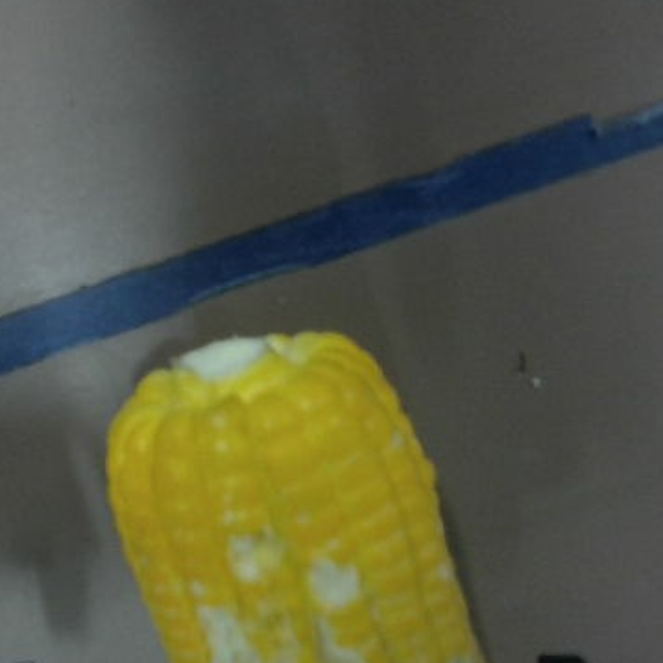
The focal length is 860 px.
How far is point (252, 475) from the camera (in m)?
0.12
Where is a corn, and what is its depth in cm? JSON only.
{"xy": [276, 503], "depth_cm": 11.7}
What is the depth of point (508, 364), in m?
0.16
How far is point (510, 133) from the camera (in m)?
0.15
